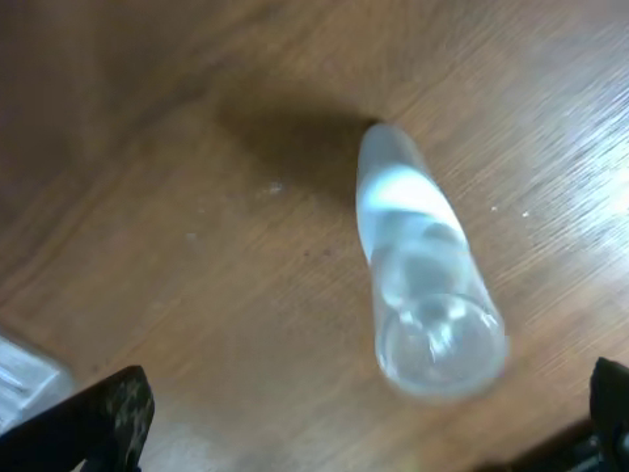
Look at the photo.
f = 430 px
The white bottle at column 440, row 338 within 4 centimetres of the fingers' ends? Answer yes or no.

Yes

